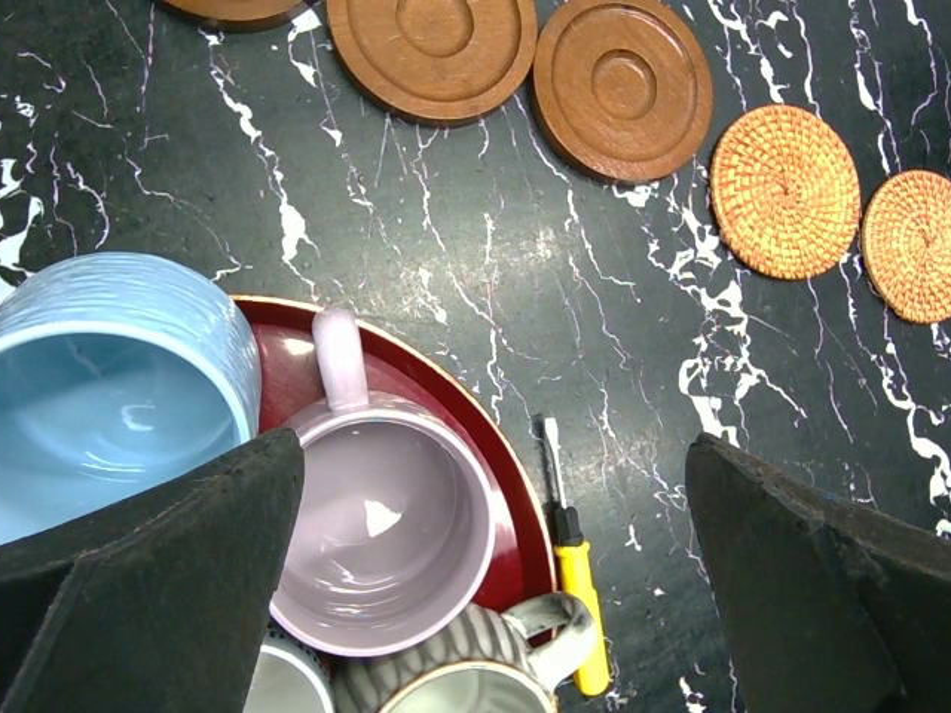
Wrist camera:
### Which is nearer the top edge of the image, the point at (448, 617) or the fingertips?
The fingertips are closer to the top edge than the point at (448, 617).

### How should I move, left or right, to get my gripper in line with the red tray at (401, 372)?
The red tray at (401, 372) lies to the gripper's left.

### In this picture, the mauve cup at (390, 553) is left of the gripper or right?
To reach the mauve cup at (390, 553), the hand has to go left.

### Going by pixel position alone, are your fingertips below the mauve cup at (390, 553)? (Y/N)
N.

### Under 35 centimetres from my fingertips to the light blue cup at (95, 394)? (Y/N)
Y

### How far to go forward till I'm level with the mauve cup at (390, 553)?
The remaining forward travel before the fingers are even with the mauve cup at (390, 553) is 3.2 centimetres.

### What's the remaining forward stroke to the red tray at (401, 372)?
The forward offset of the red tray at (401, 372) from the gripper's fingertips along the gripper's axis is 11.6 centimetres.

